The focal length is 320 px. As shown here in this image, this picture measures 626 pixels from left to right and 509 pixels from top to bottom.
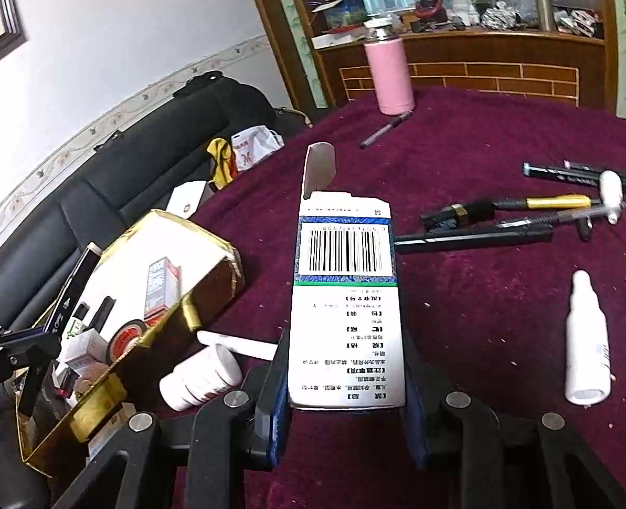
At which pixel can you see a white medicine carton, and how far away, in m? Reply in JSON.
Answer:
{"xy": [345, 307], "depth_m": 0.101}

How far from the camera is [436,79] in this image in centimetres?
98.8

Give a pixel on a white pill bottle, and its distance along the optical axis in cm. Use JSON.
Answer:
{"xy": [201, 377], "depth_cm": 21.3}

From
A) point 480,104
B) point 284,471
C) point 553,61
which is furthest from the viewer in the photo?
point 553,61

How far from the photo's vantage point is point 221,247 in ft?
1.028

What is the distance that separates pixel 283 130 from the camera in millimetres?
1376

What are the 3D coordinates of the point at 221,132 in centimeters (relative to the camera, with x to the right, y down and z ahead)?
(-41.0, -53.1, 130.3)

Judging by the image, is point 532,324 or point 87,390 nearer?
point 532,324

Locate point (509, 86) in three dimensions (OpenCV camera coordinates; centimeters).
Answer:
(65.0, -57.4, 83.4)

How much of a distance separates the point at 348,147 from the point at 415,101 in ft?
0.678

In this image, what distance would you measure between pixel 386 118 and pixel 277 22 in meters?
1.287

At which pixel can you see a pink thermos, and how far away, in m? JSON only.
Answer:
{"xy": [390, 70], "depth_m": 0.482}

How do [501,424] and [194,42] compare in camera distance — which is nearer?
[501,424]

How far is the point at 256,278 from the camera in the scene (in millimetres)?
324

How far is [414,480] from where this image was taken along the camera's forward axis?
0.146m

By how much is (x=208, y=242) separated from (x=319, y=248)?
25.3cm

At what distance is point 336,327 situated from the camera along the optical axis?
9.7 cm

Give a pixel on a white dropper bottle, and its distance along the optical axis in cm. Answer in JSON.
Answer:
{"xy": [586, 354], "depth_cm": 13.2}

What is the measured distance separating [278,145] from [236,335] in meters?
1.090

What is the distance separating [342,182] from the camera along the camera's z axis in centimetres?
40.9

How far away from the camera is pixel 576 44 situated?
58.4 centimetres
